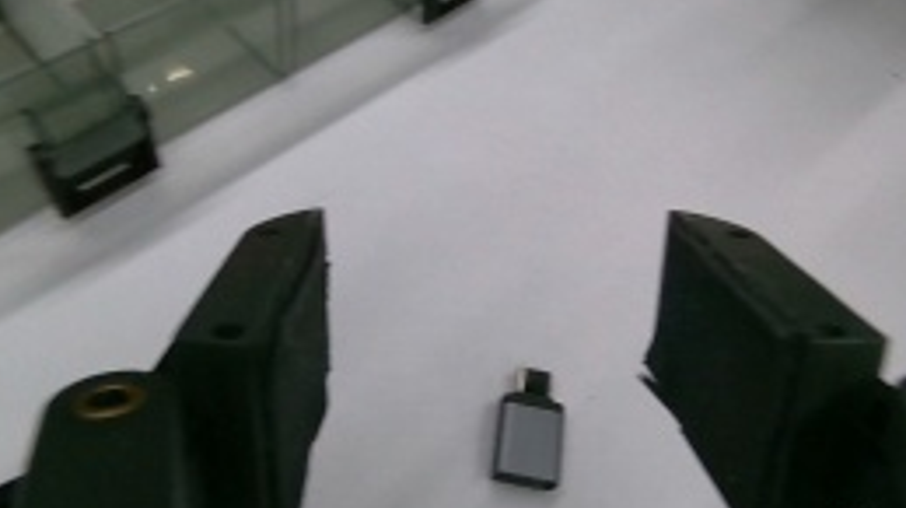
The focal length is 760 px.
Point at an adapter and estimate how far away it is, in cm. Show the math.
Position in the image: (529, 432)
Opposite edges: (525, 484), (534, 369)
Size in pixels = sqrt((534 - 525)**2 + (484 - 369)**2) = 115 px
Physical size ~ 2.6 cm
Depth = focal length * physical size / size in pixels = 760 * 2.6 / 115 = 17.2 cm
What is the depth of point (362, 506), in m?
0.160
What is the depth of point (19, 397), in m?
0.160
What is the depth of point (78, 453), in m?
0.065
